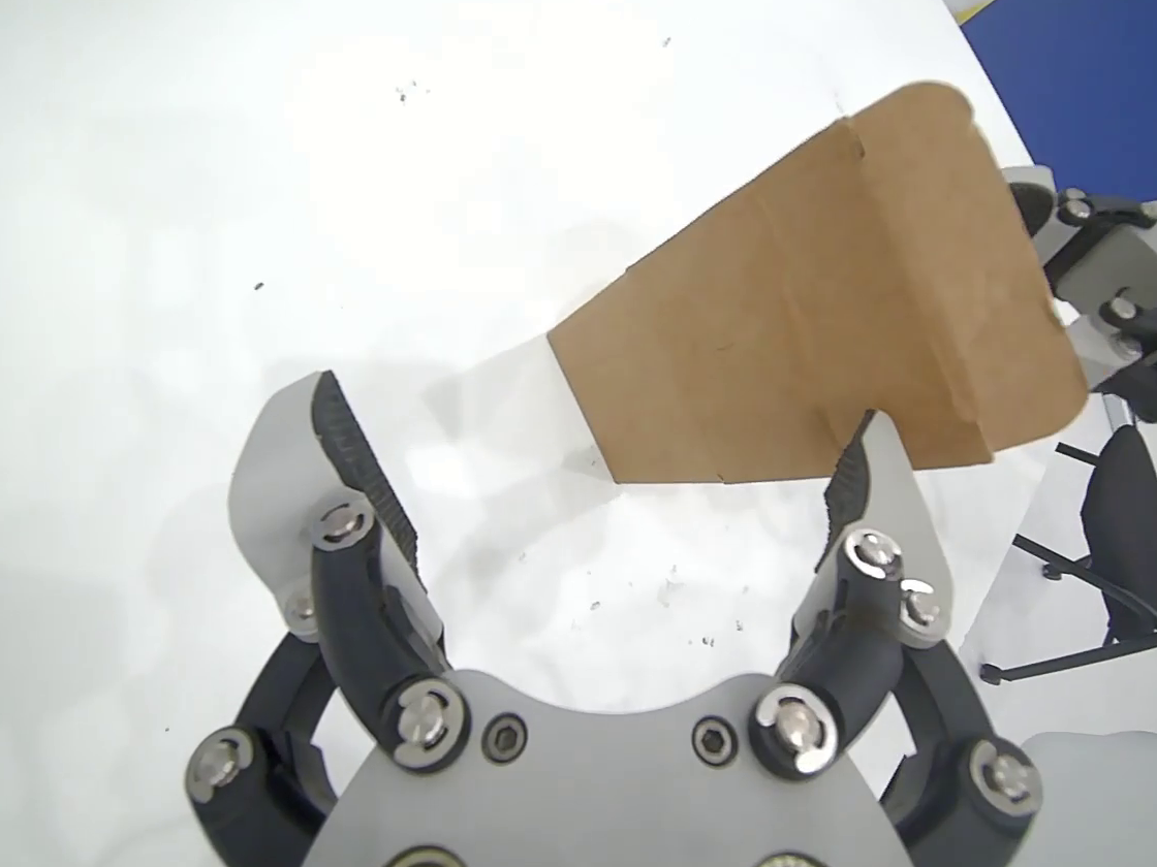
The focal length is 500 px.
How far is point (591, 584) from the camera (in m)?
0.225
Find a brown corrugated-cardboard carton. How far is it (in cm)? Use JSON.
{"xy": [874, 270], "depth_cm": 11.0}
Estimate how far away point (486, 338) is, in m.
0.223
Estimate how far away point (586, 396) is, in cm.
22.7
